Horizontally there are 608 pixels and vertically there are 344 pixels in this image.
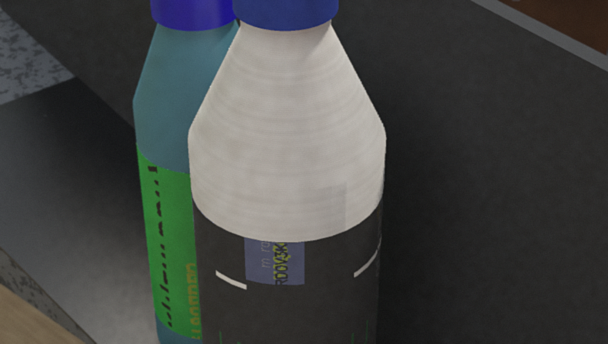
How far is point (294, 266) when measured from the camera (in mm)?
321

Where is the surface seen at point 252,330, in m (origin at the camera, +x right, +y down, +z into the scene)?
(-0.016, 0.050, 0.339)

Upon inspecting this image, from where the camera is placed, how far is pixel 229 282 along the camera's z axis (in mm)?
332

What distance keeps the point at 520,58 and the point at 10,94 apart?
14.71 inches

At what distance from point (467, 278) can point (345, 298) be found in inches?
2.04

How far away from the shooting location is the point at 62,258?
483 millimetres

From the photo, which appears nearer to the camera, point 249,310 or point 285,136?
point 285,136

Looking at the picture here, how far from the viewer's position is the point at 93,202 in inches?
20.38

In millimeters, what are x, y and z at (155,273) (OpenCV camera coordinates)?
(-57, 39, 414)

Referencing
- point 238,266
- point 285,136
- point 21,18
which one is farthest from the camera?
point 21,18

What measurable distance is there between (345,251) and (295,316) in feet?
0.09

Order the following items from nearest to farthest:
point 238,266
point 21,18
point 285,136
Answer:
point 285,136 < point 238,266 < point 21,18

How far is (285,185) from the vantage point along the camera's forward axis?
30.5 centimetres

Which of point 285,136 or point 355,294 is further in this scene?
point 355,294

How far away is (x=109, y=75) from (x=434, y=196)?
0.869 ft

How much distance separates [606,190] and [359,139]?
71 mm

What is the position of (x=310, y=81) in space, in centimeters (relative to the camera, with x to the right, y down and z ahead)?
(0.2, -2.5, 30.2)

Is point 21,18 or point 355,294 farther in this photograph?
point 21,18

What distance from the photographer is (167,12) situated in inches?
13.83

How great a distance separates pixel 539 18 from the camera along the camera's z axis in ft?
1.77

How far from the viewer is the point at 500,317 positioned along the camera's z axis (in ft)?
1.17

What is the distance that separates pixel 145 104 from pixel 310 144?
0.291 ft

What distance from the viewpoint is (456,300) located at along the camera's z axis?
376 mm
